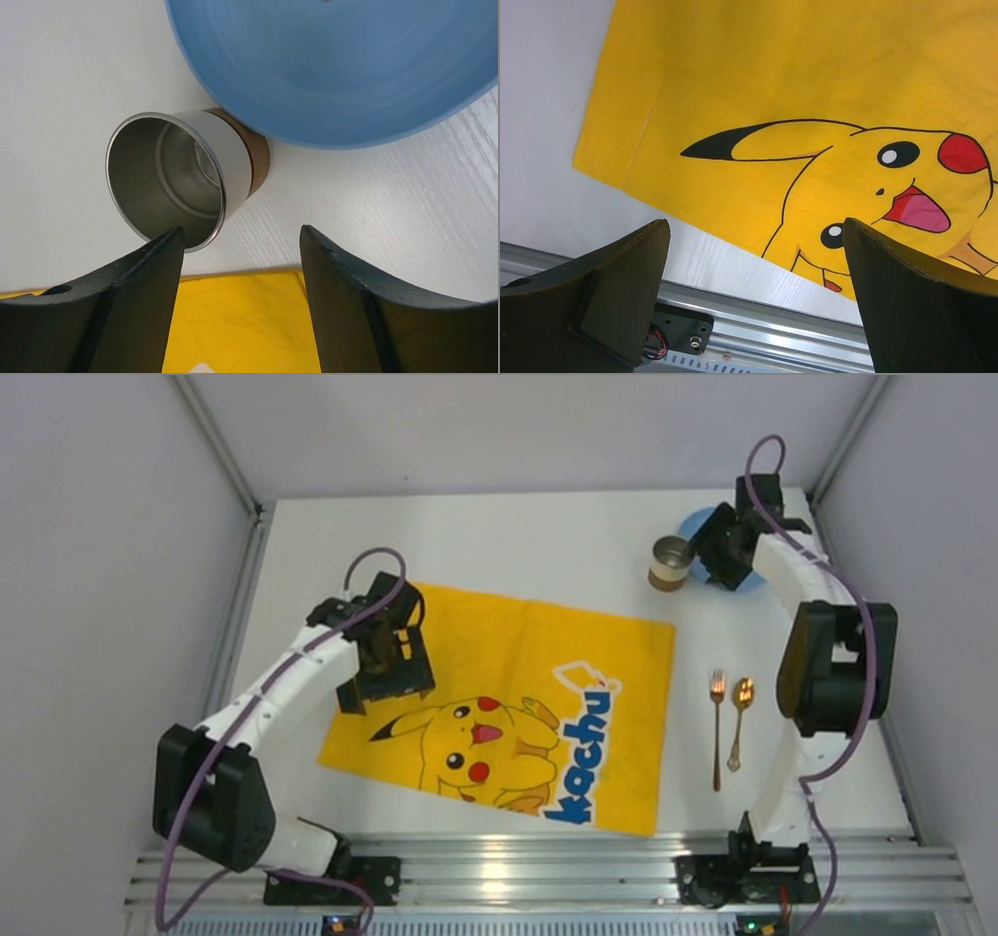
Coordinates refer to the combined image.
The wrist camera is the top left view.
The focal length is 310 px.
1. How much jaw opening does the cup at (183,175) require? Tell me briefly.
The cup at (183,175): about 7.2 cm.
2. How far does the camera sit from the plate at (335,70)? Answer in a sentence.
The depth is 17.5 cm.
